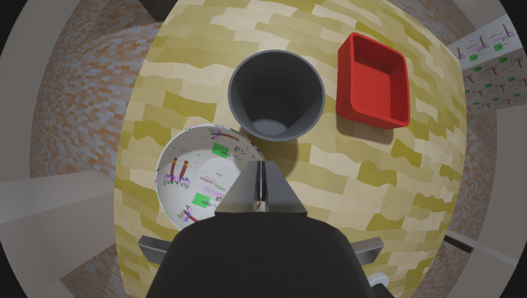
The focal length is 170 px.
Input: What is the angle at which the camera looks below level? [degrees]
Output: 90
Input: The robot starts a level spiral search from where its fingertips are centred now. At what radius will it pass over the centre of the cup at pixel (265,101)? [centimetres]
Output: 7.3
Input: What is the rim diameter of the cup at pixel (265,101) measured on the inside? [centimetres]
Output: 9.1
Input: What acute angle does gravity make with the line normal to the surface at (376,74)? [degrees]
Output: 0
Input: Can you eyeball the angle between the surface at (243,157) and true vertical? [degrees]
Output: 54
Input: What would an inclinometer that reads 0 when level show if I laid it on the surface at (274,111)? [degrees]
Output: 0
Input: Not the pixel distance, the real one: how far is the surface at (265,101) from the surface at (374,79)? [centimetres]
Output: 21.7
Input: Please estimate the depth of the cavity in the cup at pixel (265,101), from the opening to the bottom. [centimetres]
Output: 10.6
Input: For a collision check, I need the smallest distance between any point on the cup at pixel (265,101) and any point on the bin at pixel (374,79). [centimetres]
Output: 6.7
